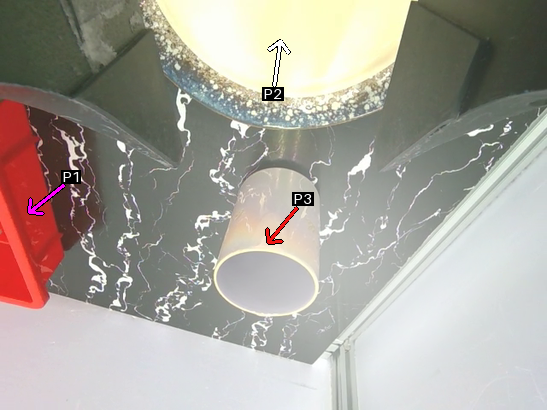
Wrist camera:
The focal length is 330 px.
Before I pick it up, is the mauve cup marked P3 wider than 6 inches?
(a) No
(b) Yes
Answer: a
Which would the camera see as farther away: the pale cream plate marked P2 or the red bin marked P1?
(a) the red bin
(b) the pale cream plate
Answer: a
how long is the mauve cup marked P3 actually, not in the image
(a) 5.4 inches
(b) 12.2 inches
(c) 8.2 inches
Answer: a
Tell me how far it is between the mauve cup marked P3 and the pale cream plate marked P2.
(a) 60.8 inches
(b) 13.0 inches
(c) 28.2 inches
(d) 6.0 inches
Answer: d
